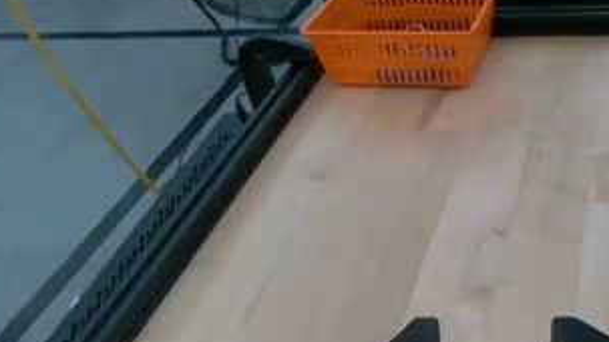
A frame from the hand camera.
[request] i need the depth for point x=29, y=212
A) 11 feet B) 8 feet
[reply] B
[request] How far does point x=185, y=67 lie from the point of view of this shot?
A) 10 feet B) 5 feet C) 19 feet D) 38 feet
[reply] A
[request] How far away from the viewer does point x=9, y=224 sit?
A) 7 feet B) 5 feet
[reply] A
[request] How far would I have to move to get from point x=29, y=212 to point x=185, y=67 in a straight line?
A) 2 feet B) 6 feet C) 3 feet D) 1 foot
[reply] C
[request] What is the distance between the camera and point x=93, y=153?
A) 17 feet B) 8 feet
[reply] B
